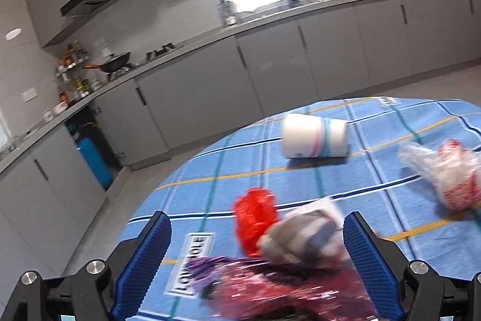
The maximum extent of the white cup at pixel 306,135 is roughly 3.5 in.
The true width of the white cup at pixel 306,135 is 2.2 in.
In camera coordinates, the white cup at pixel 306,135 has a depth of 13.7 in.
